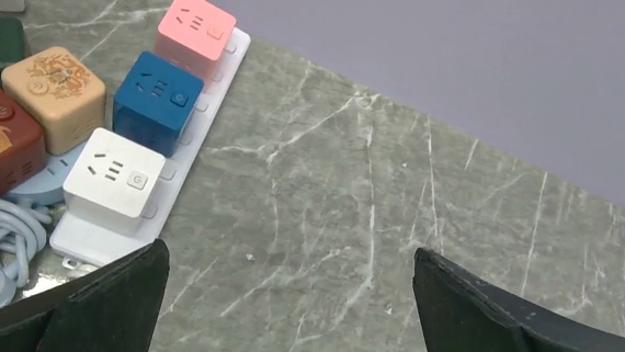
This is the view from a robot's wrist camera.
Q: Which way should the gripper drift, right or left, to bump into the blue cube plug?
A) left B) right
A: A) left
Q: If air were blown at the socket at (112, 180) from the outside inward toward the photo's middle, which way would the socket be pushed, right or left?
A) left B) right
A: B) right
Q: If something struck the blue cube plug on its right as seen in the photo, would the blue cube plug move toward the middle or the edge of the frame?
A) the middle B) the edge
A: B) the edge
